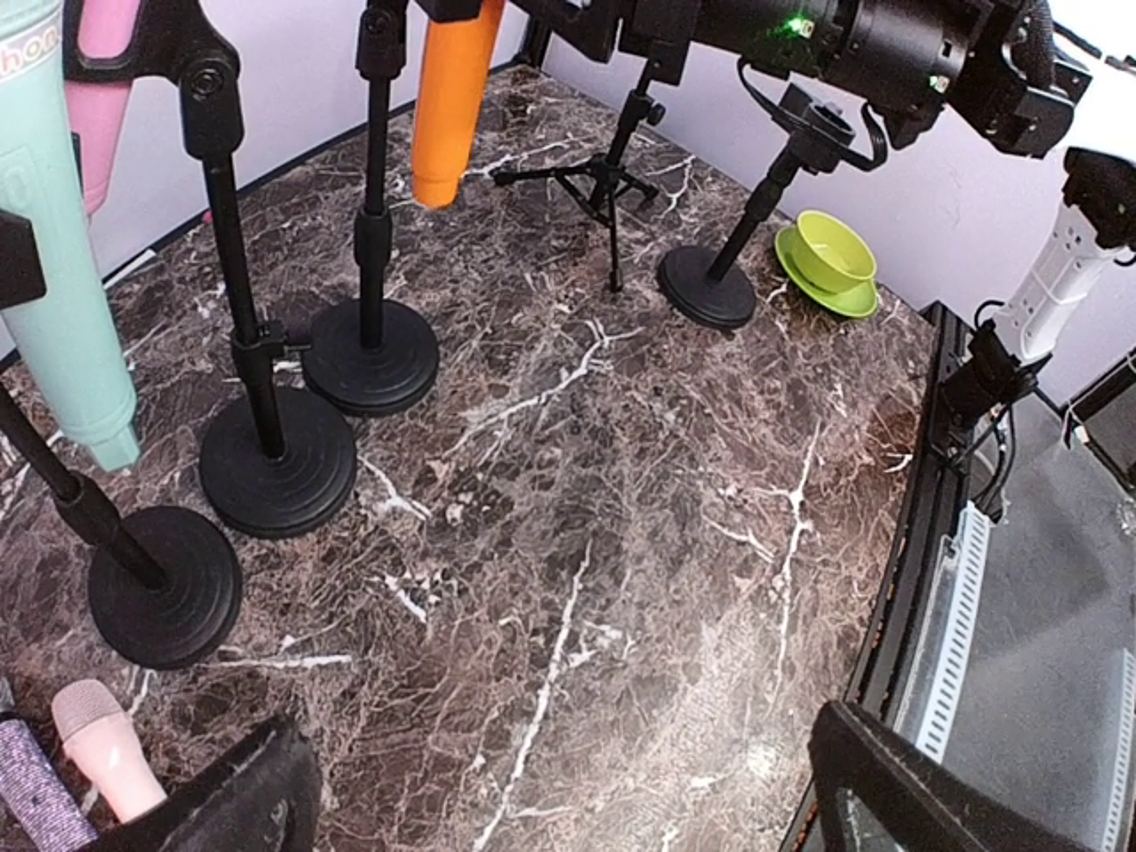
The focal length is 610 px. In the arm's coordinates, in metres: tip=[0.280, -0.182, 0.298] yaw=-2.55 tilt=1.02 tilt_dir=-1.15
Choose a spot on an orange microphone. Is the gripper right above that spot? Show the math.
Orange microphone: at (458, 48)
Spot straight below the gripper: (440, 771)
Error right in the picture ~ -0.043 m (measured in the arm's xy plane; from this camera angle, the point appears right of the landing spot)
Error up in the picture ~ 0.263 m
Picture right, in the arm's axes = (cos(yaw), sin(yaw)) = (cos(-2.55), sin(-2.55)) = (-0.830, -0.558)
Picture up, in the arm's axes = (-sin(yaw), cos(yaw)) = (0.558, -0.830)
Move = error right * picture right + error up * picture up = -0.043 * (-0.830, -0.558) + 0.263 * (0.558, -0.830) = (0.182, -0.194) m
New position = tip + move = (0.280, -0.182) + (0.182, -0.194) = (0.462, -0.376) m
Distance to move = sqrt(0.182**2 + (-0.194)**2) = 0.266 m
Lined up (within 0.02 m)? 0.266 >= 0.02, so no
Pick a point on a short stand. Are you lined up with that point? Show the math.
Short stand: at (373, 355)
Spot straight below the gripper: (440, 771)
Error right in the picture ~ -0.074 m
Error up in the picture ~ 0.285 m
Picture right, in the arm's axes = (cos(yaw), sin(yaw)) = (cos(-2.55), sin(-2.55)) = (-0.830, -0.558)
Picture up, in the arm's axes = (-sin(yaw), cos(yaw)) = (0.558, -0.830)
Move = error right * picture right + error up * picture up = -0.074 * (-0.830, -0.558) + 0.285 * (0.558, -0.830) = (0.220, -0.195) m
New position = tip + move = (0.280, -0.182) + (0.220, -0.195) = (0.500, -0.377) m
Distance to move = sqrt(0.220**2 + (-0.195)**2) = 0.294 m
Lined up (within 0.02 m)? 0.294 >= 0.02, so no
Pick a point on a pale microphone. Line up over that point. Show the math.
Pale microphone: at (96, 732)
Spot straight below the gripper: (440, 771)
Error right in the picture ~ -0.200 m
Error up in the picture ~ -0.011 m (measured in the arm's xy plane; from this camera angle, the point appears above the landing spot)
Picture right, in the arm's axes = (cos(yaw), sin(yaw)) = (cos(-2.55), sin(-2.55)) = (-0.830, -0.558)
Picture up, in the arm's axes = (-sin(yaw), cos(yaw)) = (0.558, -0.830)
Move = error right * picture right + error up * picture up = -0.200 * (-0.830, -0.558) + (-0.011) * (0.558, -0.830) = (0.160, 0.121) m
New position = tip + move = (0.280, -0.182) + (0.160, 0.121) = (0.440, -0.061) m
Distance to move = sqrt(0.160**2 + 0.121**2) = 0.201 m
Lined up before the move (within 0.02 m)? 0.201 >= 0.02, so no
